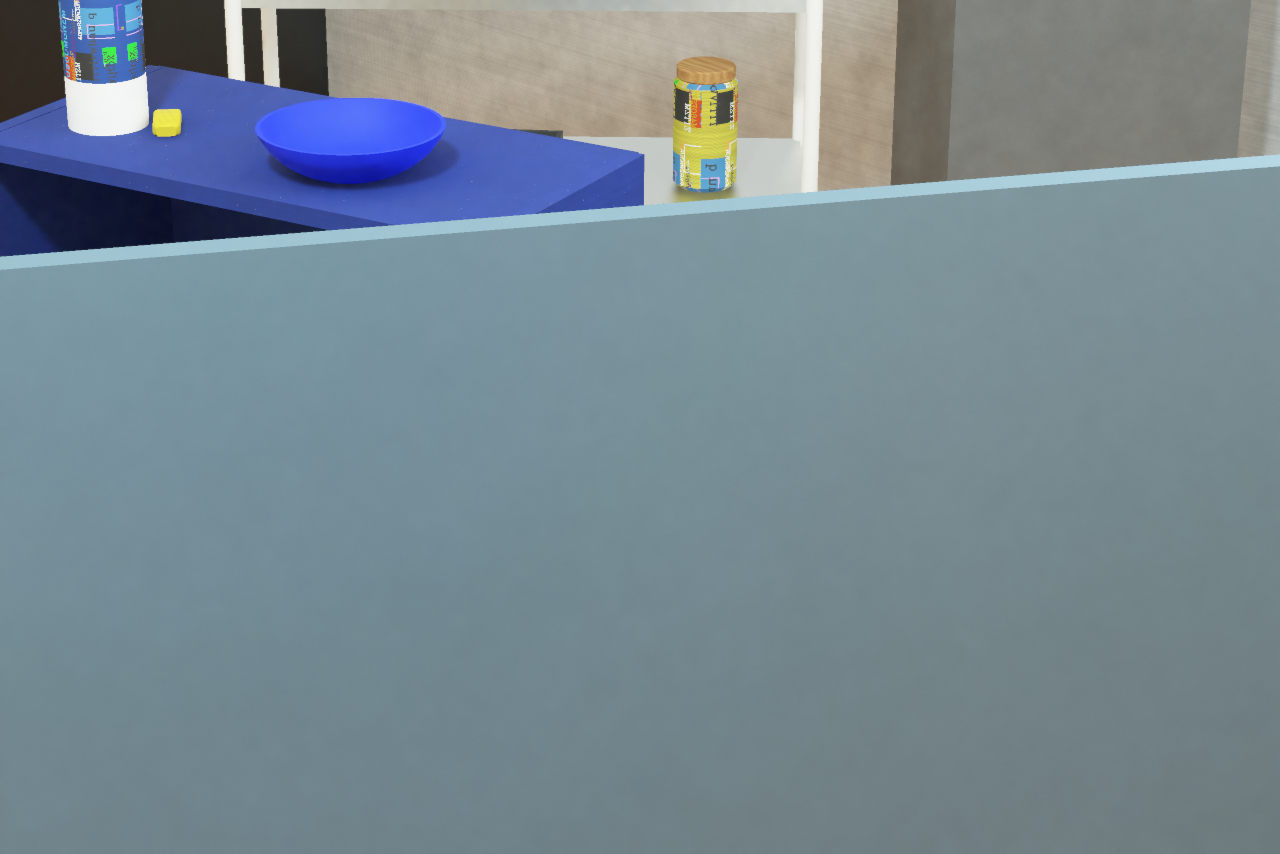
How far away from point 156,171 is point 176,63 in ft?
12.758

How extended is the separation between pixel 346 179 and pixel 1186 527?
0.646 meters

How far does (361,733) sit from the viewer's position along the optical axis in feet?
5.433

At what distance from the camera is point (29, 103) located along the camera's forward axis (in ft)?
18.504

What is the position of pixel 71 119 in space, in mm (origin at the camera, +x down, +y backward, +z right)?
(-229, -2143, -423)

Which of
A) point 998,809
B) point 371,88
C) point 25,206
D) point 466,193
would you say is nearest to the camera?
point 998,809

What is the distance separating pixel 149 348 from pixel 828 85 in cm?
365.7

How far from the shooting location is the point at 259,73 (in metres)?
6.020

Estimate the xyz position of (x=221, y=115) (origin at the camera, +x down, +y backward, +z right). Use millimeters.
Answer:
(-236, -2183, -317)

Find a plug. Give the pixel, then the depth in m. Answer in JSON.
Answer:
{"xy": [167, 122], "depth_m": 2.132}

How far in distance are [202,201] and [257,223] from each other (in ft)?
0.885

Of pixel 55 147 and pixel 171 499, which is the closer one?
pixel 171 499

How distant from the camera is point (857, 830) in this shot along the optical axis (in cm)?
176.9

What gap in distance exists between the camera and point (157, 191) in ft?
6.737

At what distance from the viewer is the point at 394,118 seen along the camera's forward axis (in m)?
2.103

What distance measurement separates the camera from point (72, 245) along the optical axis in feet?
7.360

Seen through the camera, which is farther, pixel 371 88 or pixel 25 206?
pixel 371 88

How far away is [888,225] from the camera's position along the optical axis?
1614 millimetres
